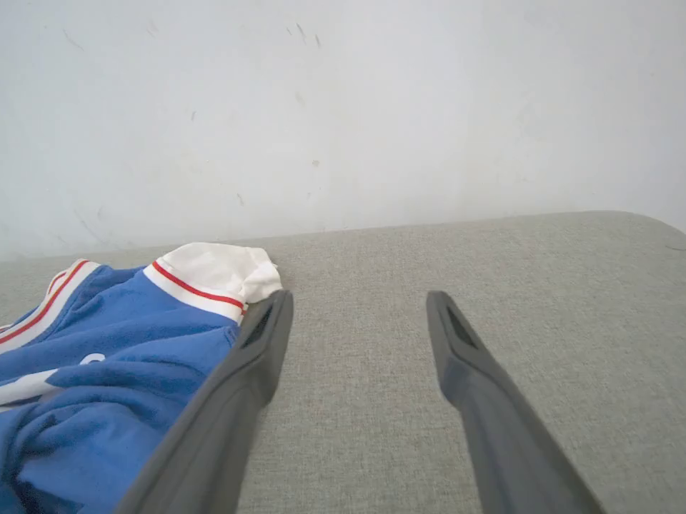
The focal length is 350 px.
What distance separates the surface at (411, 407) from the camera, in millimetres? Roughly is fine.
218 mm.
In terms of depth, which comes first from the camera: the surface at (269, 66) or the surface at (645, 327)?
The surface at (645, 327).
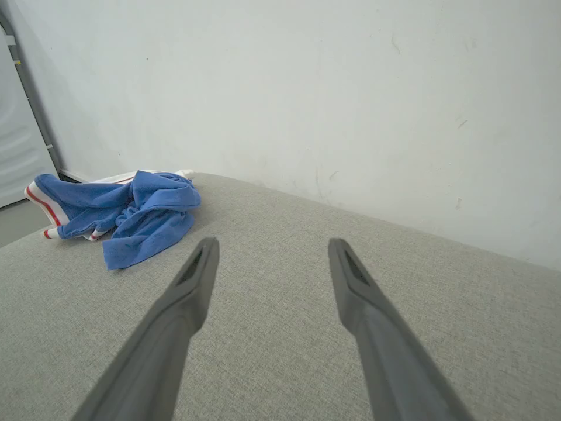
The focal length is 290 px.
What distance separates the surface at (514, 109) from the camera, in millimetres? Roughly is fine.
383 mm.
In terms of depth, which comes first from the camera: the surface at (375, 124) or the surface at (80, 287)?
The surface at (80, 287).
